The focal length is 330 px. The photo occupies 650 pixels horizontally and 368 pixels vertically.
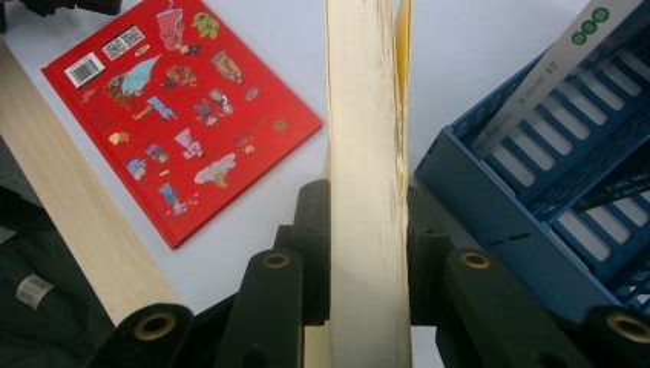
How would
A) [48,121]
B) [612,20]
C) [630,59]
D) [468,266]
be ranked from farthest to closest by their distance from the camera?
[48,121] > [630,59] > [612,20] > [468,266]

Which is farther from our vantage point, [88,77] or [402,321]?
[88,77]

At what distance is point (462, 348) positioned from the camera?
6.6 cm

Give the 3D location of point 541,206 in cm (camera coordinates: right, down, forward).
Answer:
(16.4, 1.7, 25.0)

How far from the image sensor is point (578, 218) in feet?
0.927

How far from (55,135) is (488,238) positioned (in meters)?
0.436

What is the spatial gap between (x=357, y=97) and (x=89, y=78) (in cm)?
36.4

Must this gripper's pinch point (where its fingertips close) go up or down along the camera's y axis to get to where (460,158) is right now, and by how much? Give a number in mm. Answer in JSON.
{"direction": "up", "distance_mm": 24}

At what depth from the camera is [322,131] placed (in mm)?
318

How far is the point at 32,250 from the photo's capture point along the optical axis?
1.375ft

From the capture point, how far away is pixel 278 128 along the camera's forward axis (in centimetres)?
31.0

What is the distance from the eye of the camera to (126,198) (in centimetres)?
30.8

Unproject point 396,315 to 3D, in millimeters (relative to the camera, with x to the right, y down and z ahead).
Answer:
(15, 28, 71)

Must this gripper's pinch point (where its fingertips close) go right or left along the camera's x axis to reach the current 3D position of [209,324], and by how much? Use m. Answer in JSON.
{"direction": "left", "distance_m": 0.031}

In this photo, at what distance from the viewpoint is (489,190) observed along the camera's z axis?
0.702ft

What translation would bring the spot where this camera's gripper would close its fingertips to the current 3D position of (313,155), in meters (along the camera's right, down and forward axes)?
(-0.019, -0.033, 0.199)

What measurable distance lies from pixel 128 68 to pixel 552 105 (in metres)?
0.396

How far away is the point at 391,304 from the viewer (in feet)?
0.235

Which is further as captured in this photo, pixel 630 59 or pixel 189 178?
pixel 630 59

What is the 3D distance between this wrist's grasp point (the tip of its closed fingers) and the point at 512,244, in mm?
175

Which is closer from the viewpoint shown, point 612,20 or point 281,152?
point 612,20

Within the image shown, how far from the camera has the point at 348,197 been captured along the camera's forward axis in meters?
0.076

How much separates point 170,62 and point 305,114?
0.495 ft

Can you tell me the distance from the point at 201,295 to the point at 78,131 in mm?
209

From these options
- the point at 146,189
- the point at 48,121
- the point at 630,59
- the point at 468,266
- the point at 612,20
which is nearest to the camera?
the point at 468,266

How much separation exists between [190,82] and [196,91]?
1.3 cm

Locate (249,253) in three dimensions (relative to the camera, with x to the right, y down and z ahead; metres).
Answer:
(-0.065, 0.060, 0.289)
